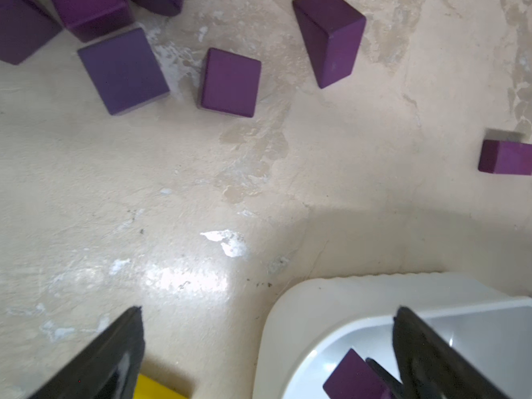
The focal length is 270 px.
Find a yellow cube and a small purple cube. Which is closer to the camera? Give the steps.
Yellow cube: at (155, 395), depth ~ 16.8 cm
Small purple cube: at (120, 62), depth ~ 12.6 cm
Comparison: 12.6 < 16.8
Closer to the camera: small purple cube
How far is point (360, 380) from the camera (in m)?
0.164
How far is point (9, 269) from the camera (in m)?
0.149
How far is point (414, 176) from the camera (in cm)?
23.7
